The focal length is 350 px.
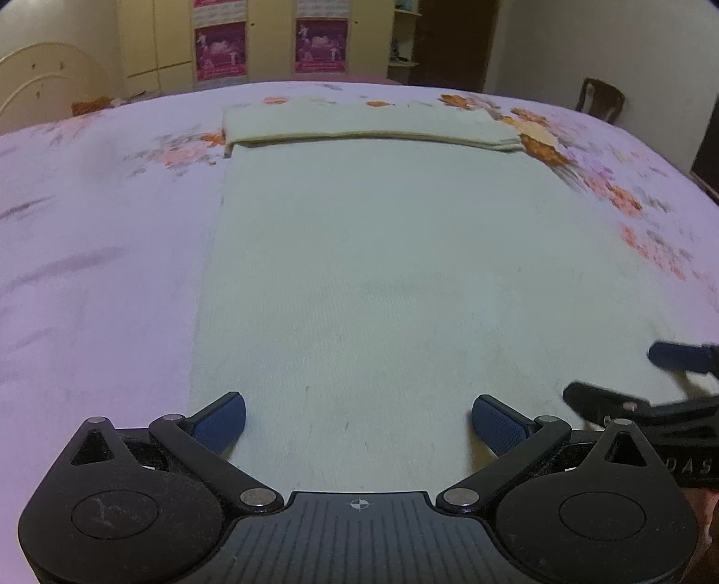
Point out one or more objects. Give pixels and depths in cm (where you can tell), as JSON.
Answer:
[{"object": "thick band", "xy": [360, 124]}, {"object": "flat cloth", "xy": [369, 272], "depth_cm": 20.9}, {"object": "bed", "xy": [82, 253], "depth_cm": 21.5}]

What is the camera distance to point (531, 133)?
502 millimetres

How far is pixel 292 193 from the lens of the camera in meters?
0.28

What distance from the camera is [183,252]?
220 millimetres

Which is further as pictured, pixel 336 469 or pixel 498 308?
pixel 498 308

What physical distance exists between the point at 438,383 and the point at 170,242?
0.21 m

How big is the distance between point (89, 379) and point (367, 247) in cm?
19.0

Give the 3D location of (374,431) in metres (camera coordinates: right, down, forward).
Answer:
(0.006, 0.058, 0.137)

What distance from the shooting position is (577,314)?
0.20 metres

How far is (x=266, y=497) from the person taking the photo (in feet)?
0.20

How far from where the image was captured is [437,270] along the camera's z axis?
0.703ft

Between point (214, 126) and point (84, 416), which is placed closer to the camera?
point (84, 416)

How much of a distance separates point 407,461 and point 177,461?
90 mm

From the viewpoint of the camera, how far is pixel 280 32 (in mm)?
1980

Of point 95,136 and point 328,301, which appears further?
point 95,136

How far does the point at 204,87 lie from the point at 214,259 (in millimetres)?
2680

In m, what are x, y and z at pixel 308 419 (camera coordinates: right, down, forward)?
(-0.022, 0.054, 0.139)

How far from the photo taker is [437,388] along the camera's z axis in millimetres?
153
